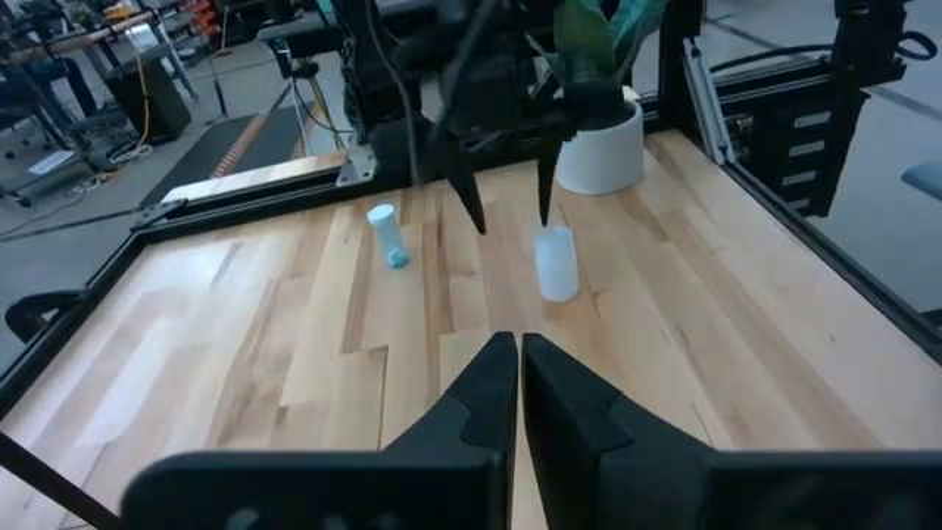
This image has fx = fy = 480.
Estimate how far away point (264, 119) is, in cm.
361.3
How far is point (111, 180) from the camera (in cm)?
326.8
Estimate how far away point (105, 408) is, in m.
0.41
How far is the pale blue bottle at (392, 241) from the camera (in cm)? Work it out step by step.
Actual span ≈ 6.7 cm
Endpoints: (378, 205), (403, 267)
Apparent span = sqrt((403 - 378)^2 + (267 - 205)^2) = 67 px
Depth = focal length * actual span / apparent span = 480 * 6.7 / 67 = 48.0 cm
